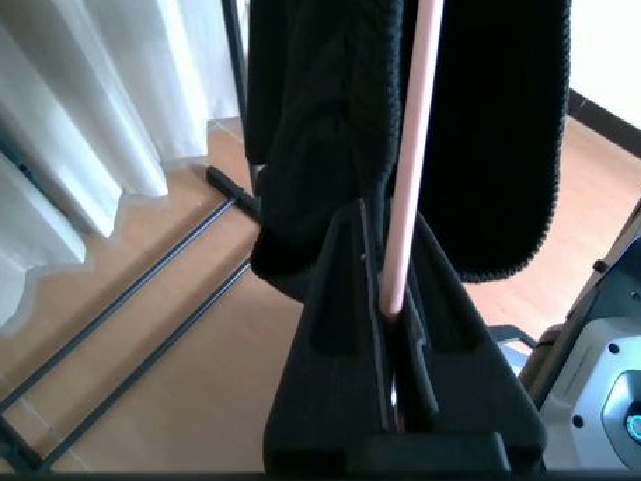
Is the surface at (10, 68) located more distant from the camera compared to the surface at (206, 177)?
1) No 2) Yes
1)
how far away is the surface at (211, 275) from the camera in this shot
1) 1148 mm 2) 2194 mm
1)
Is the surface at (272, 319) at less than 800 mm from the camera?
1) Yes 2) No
2)
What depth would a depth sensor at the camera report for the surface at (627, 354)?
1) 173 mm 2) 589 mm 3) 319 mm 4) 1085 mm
3)
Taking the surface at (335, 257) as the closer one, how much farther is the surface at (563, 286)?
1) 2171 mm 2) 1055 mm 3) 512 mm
2)
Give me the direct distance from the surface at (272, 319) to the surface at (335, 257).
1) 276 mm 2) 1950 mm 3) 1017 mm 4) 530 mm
3)
